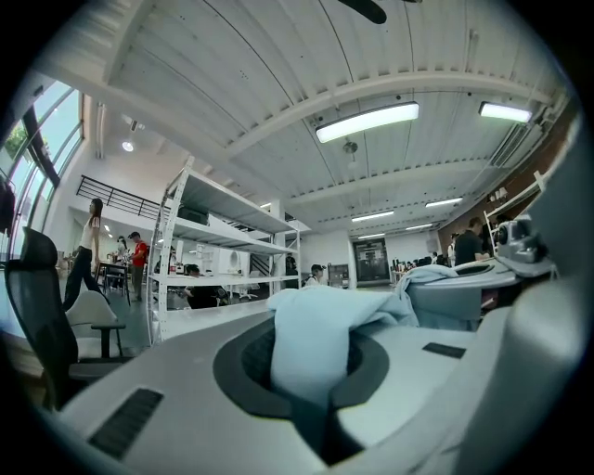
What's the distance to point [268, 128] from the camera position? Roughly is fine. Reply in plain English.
1.5 m.
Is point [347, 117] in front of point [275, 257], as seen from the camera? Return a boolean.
true
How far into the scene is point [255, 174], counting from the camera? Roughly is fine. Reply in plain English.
Around 2.5 m.
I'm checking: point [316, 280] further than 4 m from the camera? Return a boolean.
false
